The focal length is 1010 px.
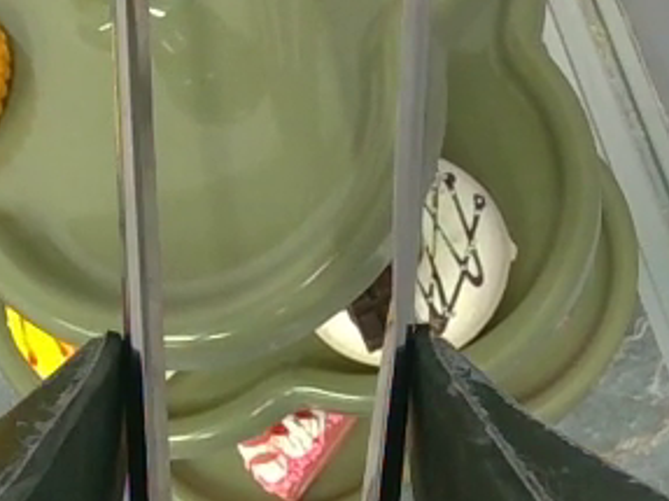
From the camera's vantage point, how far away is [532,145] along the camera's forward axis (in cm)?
32.3

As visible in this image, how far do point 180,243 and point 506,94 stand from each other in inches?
5.73

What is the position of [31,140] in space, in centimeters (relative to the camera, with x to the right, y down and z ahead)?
(-7.4, -2.7, 24.0)

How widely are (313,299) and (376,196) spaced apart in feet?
0.082

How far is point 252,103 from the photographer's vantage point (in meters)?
0.227

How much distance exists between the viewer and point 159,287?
21.6 cm

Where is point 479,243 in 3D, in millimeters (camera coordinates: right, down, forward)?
(42, -2, 298)

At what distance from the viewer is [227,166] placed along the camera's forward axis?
0.736ft

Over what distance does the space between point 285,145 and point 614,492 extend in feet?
0.473

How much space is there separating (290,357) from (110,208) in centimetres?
10.7

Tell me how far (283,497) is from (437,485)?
31.4 cm

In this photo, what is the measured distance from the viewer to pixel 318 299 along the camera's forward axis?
21.0 cm

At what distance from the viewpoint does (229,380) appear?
0.325 meters

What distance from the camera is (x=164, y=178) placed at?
0.746ft

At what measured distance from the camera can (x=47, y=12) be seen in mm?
247

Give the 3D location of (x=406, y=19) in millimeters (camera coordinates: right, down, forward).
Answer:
(15, -50, 217)

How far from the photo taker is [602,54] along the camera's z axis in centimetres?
50.2
